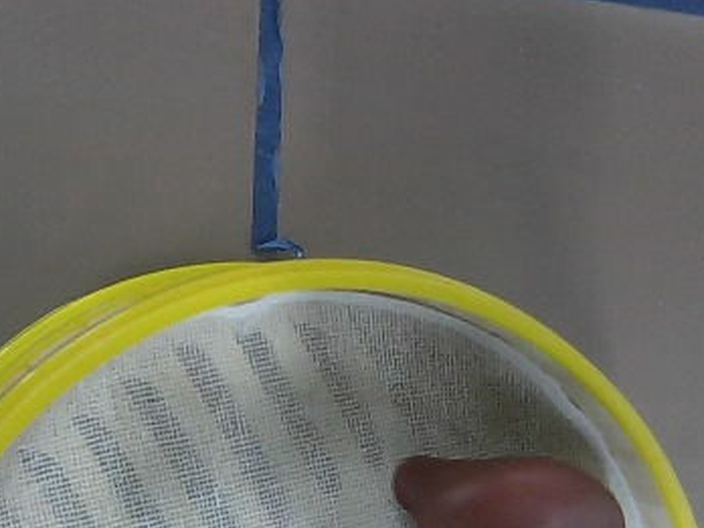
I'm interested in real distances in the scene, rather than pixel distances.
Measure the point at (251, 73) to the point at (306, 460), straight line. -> 145 millimeters
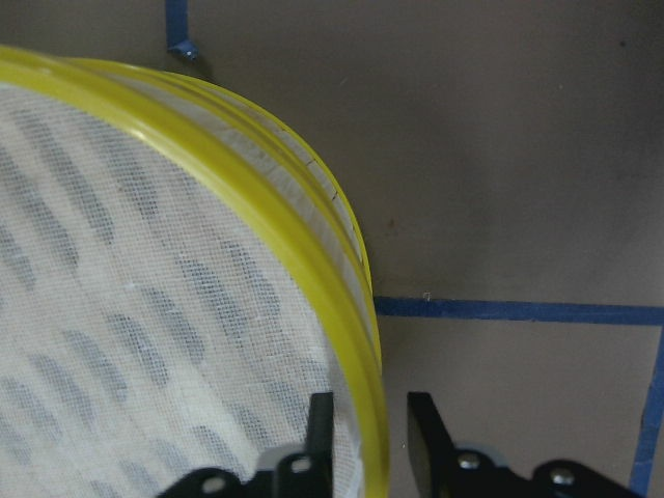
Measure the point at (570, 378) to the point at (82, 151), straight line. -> 243 millimeters
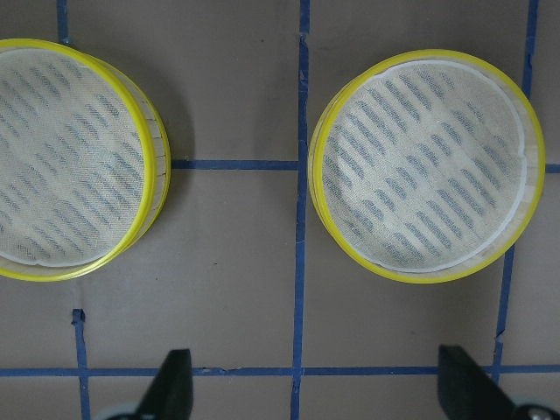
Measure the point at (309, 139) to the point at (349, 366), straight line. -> 267 millimeters
